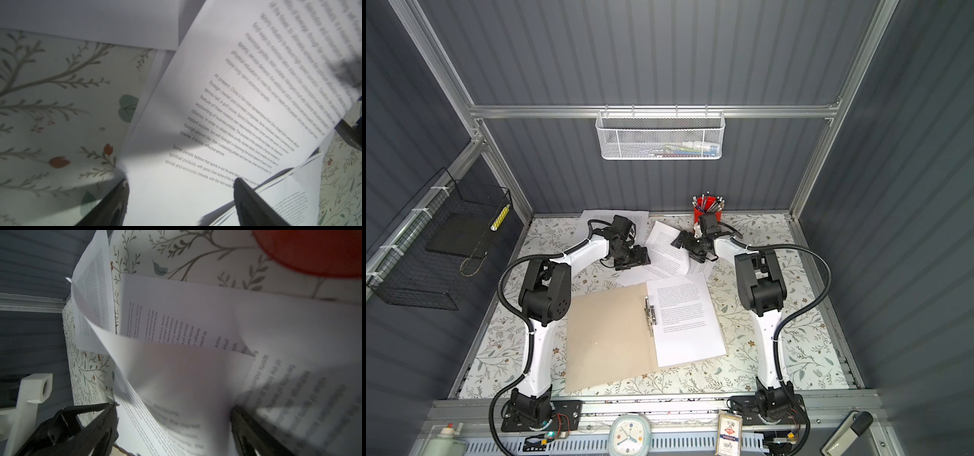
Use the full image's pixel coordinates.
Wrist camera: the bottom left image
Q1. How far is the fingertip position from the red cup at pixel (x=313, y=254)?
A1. 11.8 centimetres

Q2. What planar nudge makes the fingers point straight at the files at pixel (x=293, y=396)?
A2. 6.9 centimetres right; 2.8 centimetres up

